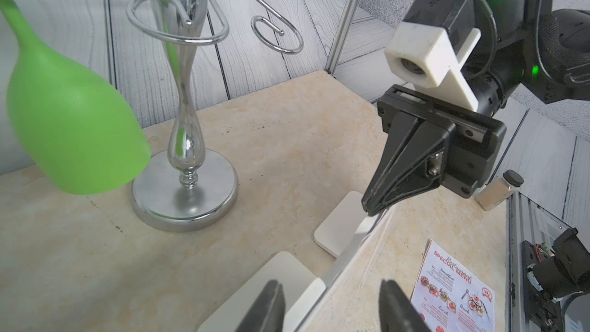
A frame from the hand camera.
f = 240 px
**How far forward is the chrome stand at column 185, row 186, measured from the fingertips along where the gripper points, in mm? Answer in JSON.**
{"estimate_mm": 240}

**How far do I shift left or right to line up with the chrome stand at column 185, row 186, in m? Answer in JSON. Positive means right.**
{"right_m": -0.210}

